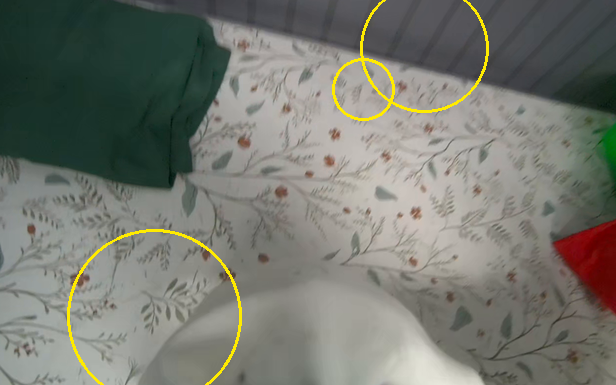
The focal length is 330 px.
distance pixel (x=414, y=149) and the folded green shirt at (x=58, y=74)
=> Somewhere around 41.0 centimetres.
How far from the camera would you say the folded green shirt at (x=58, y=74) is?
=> The camera is 34.5 centimetres from the folded green shirt at (x=58, y=74).
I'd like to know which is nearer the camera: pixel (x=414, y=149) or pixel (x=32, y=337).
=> Pixel (x=32, y=337) is closer to the camera.
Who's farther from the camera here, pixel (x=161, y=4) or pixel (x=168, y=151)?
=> Pixel (x=161, y=4) sits farther back.
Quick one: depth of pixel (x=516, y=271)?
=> The depth is 40.9 centimetres.
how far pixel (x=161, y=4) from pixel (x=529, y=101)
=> Looks like 60.9 centimetres.
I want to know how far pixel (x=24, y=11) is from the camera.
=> It's roughly 36.4 centimetres from the lens.
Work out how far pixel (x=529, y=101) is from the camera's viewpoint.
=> Depth: 54.3 centimetres.
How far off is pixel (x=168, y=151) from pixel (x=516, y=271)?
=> Just about 43.9 centimetres.
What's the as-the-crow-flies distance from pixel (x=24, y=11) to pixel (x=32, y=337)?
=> Approximately 29.9 centimetres.
